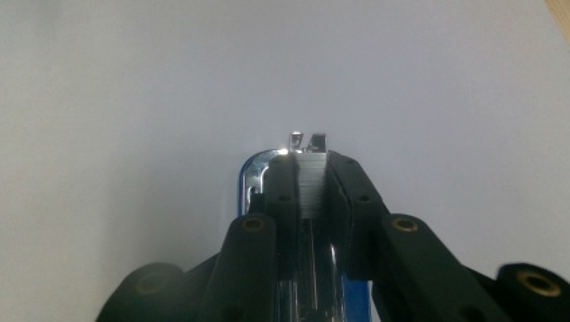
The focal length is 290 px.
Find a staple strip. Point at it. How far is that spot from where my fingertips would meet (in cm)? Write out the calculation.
Where the fingertips would meet: pixel (307, 177), depth ≈ 11.2 cm
Staple strip: pixel (312, 183), depth ≈ 9.4 cm
Ahead = object depth − fingertip depth = 9.4 − 11.2 = -1.8 cm
Right of the fingertips ≈ 0.0 cm
Down from the fingertips ≈ 0.1 cm
Distance = √(ahead² + right² + down²) = √((-1.8)² + 0.0² + 0.1²) = 1.8 cm
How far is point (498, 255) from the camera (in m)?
0.142
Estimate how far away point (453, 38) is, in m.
0.197
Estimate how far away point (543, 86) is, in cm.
18.6
